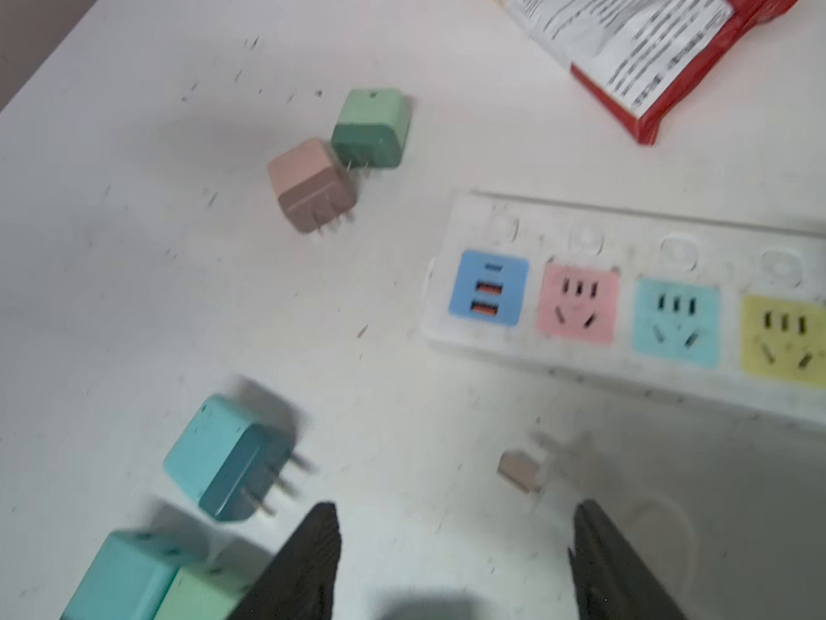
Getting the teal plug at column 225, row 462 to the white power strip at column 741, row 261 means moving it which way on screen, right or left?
right
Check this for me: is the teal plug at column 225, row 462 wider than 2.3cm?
yes
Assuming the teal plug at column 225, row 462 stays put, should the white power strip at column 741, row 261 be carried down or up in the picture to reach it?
down
